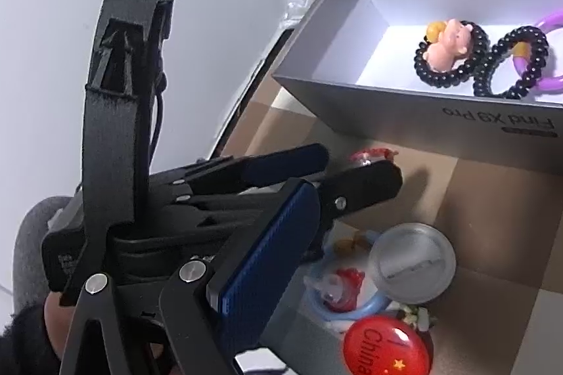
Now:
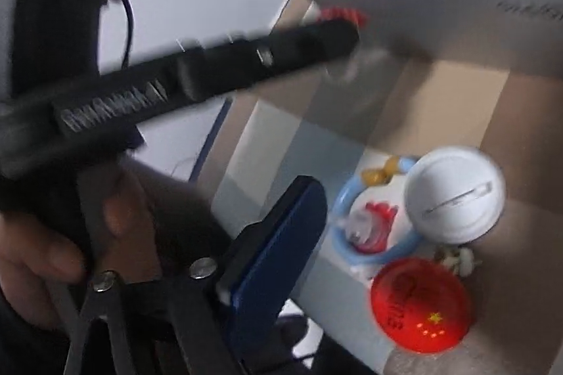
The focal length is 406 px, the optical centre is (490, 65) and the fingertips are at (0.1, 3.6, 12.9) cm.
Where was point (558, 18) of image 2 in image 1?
[492, 122]
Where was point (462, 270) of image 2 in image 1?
[420, 326]
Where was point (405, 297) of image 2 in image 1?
[373, 348]
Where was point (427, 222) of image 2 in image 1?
[390, 285]
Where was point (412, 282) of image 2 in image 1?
[378, 335]
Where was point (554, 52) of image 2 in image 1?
[495, 143]
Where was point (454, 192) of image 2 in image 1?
[413, 261]
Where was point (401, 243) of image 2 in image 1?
[368, 303]
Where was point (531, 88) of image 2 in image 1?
[477, 172]
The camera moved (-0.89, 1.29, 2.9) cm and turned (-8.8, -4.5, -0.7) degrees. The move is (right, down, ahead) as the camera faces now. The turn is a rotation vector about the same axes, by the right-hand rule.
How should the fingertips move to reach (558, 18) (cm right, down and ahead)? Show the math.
Match in image 1: (492, 122)
Lens distortion: small
With the camera's turn undone = (492, 122) rotated by (8.8, 4.5, 0.7) degrees = (524, 60)
Parallax in y = 60 − 18 = 42 px
Pixels from centre = 60 − 65 = -5 px
Depth = (focal length × move down − pixels from centre × move ahead) / parallax = (406 × 1.29 − (-5) × 2.9) / 42 = (523.74 − (-14.5)) / 42 = 538.24 / 42 = 12.8 cm
Right of the camera = (x − centre x) × depth / focal length = (558 − 490) × 12.8 / 406 = 2.1 cm
Down from the camera = (y − centre y) × depth / focal length = (18 − 65) × 12.8 / 406 = -1.5 cm
From the fingertips = (right, down, depth) − fingertips = (2.1, -1.5, 12.8) − (0.1, 3.6, 12.9) = (2.0, -5.1, -0.1) cm
Between the fingers? no
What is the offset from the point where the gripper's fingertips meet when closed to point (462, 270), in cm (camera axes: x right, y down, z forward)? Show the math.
Match in image 1: (420, 326)
Lens distortion: too large to triangulate
Depth ≈ 13.9 cm
Right of the camera ≈ -1.1 cm
Down from the camera ≈ 7.8 cm
From the fingertips = (right, down, depth) − fingertips = (-1.1, 7.8, 13.9) − (0.1, 3.6, 12.9) = (-1.2, 4.2, 1.0) cm
Between the fingers? no
